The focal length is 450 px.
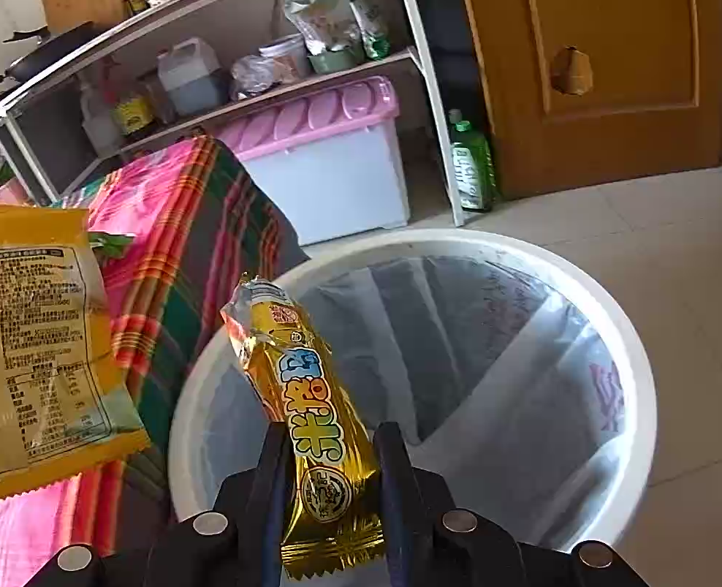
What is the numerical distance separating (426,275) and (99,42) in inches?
35.88

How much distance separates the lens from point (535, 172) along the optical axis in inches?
42.35

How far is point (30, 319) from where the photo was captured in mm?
134

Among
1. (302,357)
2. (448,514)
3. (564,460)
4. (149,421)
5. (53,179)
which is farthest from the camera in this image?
(53,179)

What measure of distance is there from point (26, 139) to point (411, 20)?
992mm

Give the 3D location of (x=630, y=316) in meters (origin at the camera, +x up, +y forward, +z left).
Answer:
(-0.035, 0.769, -0.528)

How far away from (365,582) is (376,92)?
42.62 inches

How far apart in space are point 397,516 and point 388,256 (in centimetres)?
22.9

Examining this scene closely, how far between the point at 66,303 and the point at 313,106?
42.03 inches

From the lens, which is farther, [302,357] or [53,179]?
[53,179]

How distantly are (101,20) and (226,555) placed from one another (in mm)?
1462

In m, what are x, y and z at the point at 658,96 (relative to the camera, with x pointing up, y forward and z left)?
(0.533, 0.917, -0.793)

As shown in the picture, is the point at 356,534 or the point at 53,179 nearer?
the point at 356,534

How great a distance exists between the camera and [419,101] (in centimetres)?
126.6

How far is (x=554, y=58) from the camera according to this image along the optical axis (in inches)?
34.83

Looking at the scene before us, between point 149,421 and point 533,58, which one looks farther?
point 533,58

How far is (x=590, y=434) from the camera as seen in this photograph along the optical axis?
0.216 meters

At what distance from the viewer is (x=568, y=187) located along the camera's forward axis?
3.614 feet

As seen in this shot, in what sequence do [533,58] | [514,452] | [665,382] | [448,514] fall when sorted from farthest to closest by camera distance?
[533,58] > [665,382] > [514,452] > [448,514]

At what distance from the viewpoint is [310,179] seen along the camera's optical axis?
3.425ft

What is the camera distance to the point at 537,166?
3.495 ft

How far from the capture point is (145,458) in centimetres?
18.8

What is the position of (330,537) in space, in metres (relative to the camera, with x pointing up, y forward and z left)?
(-0.058, 0.096, 0.007)
